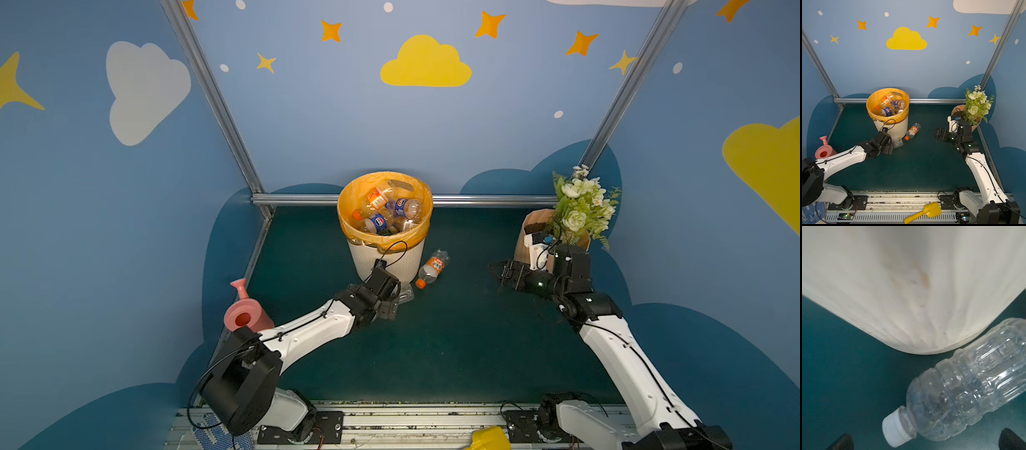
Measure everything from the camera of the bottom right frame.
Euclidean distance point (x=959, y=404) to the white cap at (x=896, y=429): 60 mm
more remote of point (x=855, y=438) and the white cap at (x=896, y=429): point (x=855, y=438)
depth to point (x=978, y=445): 144 mm
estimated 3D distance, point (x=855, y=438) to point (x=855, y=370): 77 mm
